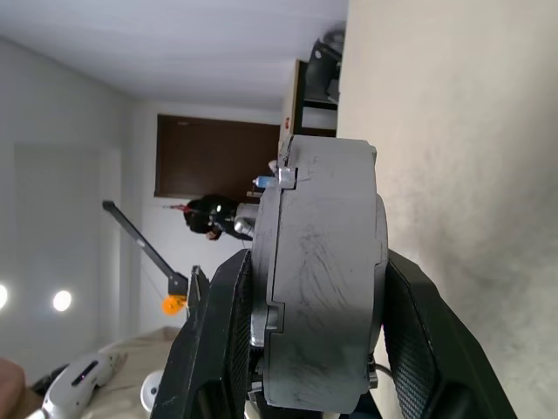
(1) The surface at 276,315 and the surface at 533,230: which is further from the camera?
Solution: Comparing the surface at 533,230 and the surface at 276,315, the more distant object is the surface at 533,230.
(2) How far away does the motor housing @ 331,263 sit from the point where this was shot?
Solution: The range from the camera to the motor housing @ 331,263 is 82mm.
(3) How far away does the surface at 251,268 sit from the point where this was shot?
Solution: In this image, the depth of the surface at 251,268 is roughly 89mm.
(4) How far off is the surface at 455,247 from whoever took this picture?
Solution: In camera coordinates, the surface at 455,247 has a depth of 223mm.
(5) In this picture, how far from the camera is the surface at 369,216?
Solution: The surface at 369,216 is at a depth of 86mm.
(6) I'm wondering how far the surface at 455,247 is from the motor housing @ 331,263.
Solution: The motor housing @ 331,263 and the surface at 455,247 are 176mm apart.
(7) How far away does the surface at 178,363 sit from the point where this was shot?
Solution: The camera is separated from the surface at 178,363 by 64mm.
